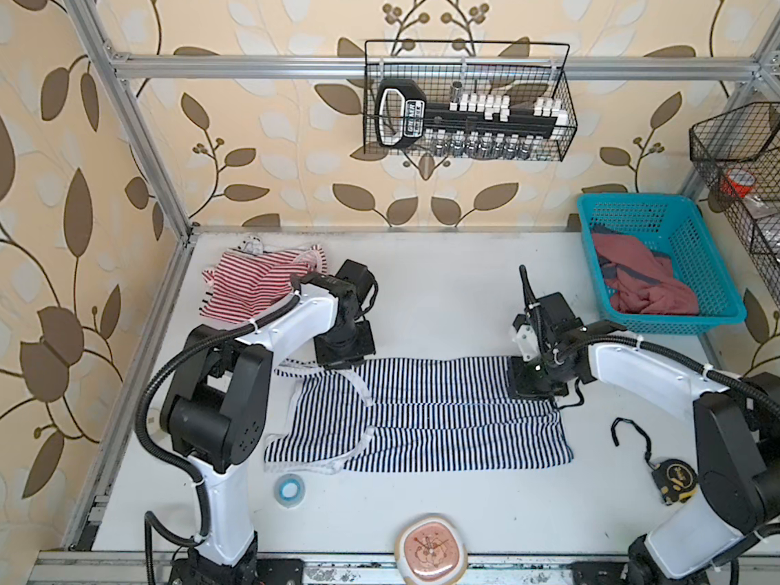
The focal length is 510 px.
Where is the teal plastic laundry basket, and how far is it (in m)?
(657, 255), 1.164 m
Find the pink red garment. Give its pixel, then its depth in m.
(631, 293), 1.058 m
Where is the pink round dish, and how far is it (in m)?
(431, 555), 0.760 m
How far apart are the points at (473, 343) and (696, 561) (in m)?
0.52
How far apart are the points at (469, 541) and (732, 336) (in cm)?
72.7
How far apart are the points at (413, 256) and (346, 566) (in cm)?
68.9
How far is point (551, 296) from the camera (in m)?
0.77
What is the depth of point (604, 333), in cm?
67.0
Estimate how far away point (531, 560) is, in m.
0.79
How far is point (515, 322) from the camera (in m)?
0.90
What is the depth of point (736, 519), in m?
0.48
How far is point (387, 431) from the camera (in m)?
0.90
